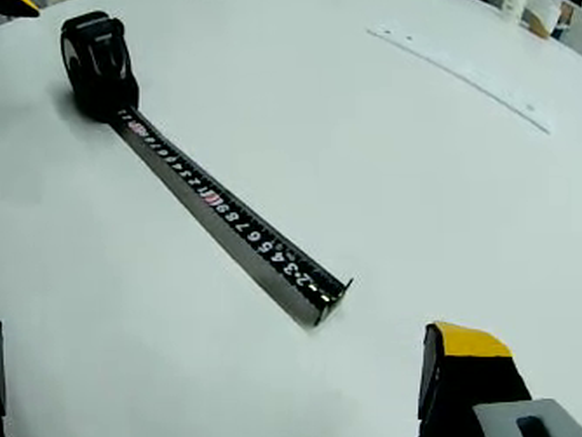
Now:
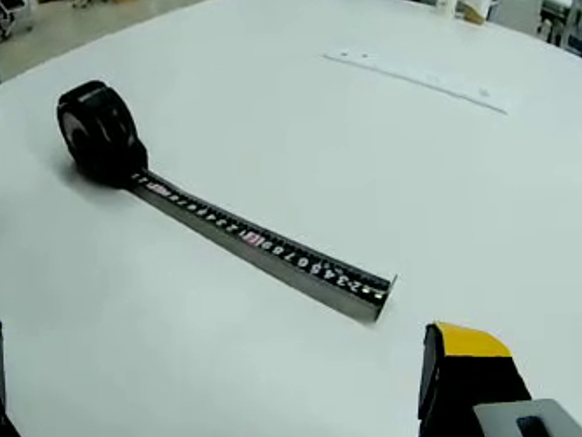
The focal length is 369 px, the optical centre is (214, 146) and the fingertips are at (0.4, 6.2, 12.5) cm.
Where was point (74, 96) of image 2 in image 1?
[74, 23]
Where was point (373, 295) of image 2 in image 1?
[320, 296]
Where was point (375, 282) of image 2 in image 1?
[327, 281]
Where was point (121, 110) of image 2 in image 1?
[115, 41]
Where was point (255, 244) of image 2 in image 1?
[211, 204]
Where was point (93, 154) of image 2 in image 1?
[82, 82]
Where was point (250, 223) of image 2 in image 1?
[213, 180]
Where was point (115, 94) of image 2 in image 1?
[116, 27]
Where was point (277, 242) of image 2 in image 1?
[235, 208]
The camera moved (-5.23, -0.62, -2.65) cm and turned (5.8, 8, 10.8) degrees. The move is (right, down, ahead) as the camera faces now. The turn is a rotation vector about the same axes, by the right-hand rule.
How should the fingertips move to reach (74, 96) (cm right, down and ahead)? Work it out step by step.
Match in image 1: (74, 23)
Lens distortion: too large to triangulate
Depth by eye ≈ 30.7 cm
Right of the camera ≈ -12.3 cm
Down from the camera ≈ -4.4 cm
Offset = (right, down, depth) − fingertips = (-12.3, -4.4, 30.7) − (0.4, 6.2, 12.5) = (-12.7, -10.6, 18.2) cm
Would closing now pinch that exact spot? no
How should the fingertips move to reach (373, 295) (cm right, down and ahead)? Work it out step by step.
Match in image 1: (320, 296)
Lens distortion: too large to triangulate
Depth by eye ≈ 19.9 cm
Right of the camera ≈ 9.8 cm
Down from the camera ≈ 9.2 cm
Offset = (right, down, depth) − fingertips = (9.8, 9.2, 19.9) − (0.4, 6.2, 12.5) = (9.4, 3.0, 7.4) cm
Would closing now pinch that exact spot? no
